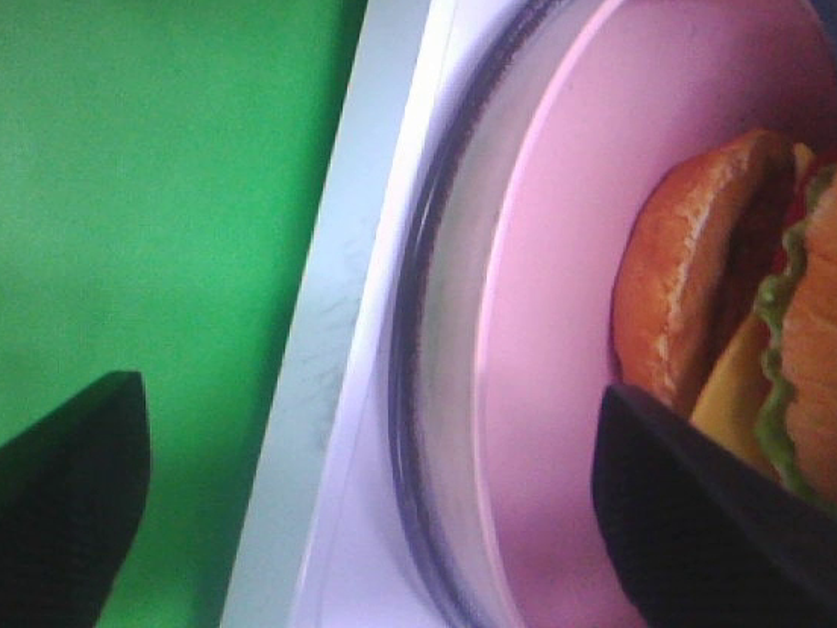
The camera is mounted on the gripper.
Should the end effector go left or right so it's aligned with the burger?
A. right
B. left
A.
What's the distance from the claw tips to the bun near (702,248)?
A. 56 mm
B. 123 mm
B.
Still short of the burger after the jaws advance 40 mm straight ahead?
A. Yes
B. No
A.
